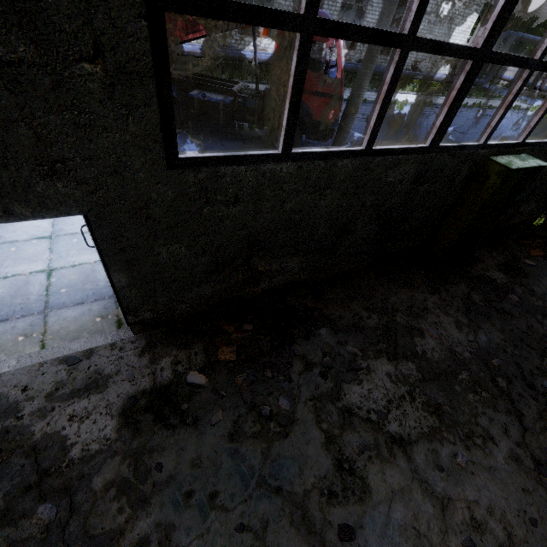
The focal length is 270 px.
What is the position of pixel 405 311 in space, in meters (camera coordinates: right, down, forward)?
(2.62, 0.76, 5.43)

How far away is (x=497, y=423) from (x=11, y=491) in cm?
618

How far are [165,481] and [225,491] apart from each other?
68cm

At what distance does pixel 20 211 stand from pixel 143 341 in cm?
238

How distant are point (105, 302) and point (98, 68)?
3.70m

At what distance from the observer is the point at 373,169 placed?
401 cm

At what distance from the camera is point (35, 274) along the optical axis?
4887mm

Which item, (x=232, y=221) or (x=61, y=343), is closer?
(x=232, y=221)

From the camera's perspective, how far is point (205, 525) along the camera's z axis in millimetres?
2861

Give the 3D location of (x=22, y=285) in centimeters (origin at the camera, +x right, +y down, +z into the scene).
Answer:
(-430, 21, 469)

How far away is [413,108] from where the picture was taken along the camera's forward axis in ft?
65.0

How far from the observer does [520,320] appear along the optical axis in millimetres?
5734

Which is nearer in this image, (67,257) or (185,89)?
(67,257)

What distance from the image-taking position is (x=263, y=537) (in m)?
2.86

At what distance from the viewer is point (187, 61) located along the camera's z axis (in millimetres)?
19203

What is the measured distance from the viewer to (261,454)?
3377 millimetres

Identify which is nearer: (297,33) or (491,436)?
(297,33)

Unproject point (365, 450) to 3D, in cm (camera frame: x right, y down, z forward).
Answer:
(119, 230, 355)

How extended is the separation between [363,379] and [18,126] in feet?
15.9

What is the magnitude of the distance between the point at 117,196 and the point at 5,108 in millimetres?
935

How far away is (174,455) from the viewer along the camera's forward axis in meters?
3.24

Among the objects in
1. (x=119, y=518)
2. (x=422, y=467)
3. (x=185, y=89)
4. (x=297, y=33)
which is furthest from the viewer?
(x=185, y=89)

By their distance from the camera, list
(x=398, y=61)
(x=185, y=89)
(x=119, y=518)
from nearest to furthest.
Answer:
1. (x=119, y=518)
2. (x=398, y=61)
3. (x=185, y=89)
